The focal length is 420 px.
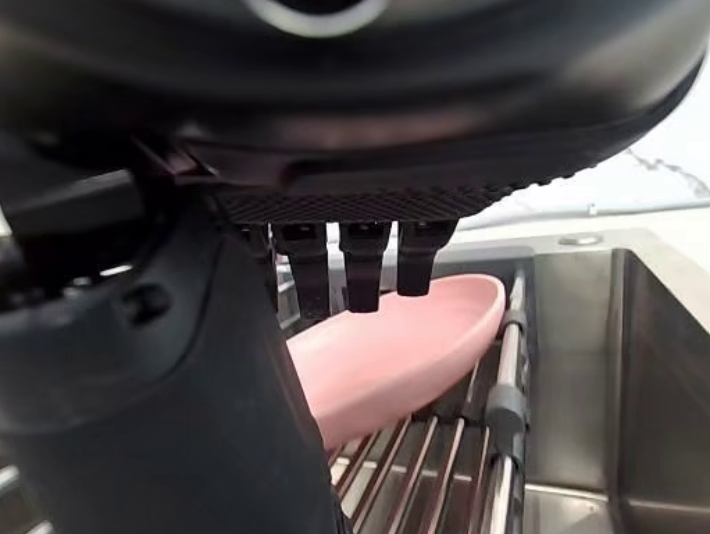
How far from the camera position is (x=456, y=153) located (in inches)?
2.45

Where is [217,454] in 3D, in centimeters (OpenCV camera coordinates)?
(-2.1, 2.9, 6.5)

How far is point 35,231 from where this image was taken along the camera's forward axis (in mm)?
55

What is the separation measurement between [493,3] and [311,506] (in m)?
0.088

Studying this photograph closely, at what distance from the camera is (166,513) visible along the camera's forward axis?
2.58 inches

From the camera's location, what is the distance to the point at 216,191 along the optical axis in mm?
66

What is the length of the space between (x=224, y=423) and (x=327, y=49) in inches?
2.16

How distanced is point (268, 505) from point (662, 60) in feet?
0.293

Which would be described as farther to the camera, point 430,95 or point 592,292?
point 592,292

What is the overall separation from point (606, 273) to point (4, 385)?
36.2 cm

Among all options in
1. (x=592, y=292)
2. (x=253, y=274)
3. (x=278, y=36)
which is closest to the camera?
(x=278, y=36)

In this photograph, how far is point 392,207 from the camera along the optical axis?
0.082 meters

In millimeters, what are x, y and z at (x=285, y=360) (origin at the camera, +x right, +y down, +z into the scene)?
(-14, 18, 82)

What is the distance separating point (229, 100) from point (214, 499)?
0.195 feet

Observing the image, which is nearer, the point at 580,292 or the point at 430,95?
the point at 430,95

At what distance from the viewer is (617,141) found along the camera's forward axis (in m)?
0.064

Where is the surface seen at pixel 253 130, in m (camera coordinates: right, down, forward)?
(-0.014, -0.018, 0.055)

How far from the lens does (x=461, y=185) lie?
0.232 ft

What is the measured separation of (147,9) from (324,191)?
3.3 centimetres

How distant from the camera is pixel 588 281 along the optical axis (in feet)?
1.099

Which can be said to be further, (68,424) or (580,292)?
(580,292)

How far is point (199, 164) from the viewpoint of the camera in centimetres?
6.0

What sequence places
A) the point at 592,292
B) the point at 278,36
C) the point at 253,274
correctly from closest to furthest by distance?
1. the point at 278,36
2. the point at 253,274
3. the point at 592,292
